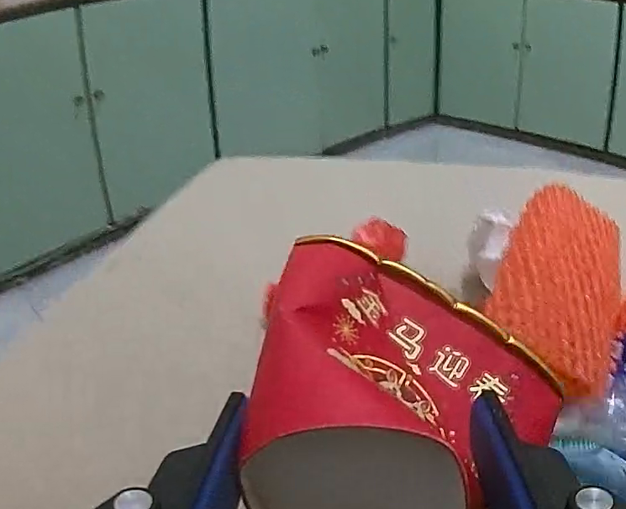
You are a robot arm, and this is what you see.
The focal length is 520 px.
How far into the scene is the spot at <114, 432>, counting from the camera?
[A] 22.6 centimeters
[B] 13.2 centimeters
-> [A] 22.6 centimeters
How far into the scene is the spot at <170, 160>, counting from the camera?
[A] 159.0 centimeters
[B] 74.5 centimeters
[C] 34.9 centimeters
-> [A] 159.0 centimeters
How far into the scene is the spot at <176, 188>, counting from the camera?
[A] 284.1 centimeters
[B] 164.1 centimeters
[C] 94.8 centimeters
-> [B] 164.1 centimeters
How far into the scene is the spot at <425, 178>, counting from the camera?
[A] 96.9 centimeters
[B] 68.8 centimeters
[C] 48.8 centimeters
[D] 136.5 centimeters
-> [C] 48.8 centimeters
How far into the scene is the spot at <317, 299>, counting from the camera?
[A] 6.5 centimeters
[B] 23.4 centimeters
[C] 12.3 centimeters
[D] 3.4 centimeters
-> [C] 12.3 centimeters
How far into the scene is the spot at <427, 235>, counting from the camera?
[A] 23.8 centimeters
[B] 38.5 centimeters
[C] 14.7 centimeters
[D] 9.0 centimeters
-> [B] 38.5 centimeters
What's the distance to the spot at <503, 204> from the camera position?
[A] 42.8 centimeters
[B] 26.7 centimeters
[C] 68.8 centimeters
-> [A] 42.8 centimeters
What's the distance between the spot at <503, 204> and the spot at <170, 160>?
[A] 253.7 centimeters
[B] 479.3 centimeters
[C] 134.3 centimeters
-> [C] 134.3 centimeters
